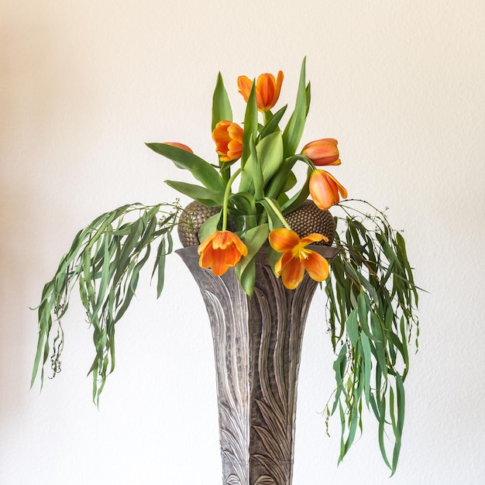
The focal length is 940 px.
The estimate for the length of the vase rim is 25 centimetres.
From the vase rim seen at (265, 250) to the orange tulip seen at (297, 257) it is 7 centimetres.
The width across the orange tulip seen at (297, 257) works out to 10 centimetres.
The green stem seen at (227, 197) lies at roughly 137 centimetres from the camera.
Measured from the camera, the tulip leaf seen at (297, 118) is 143 centimetres away.
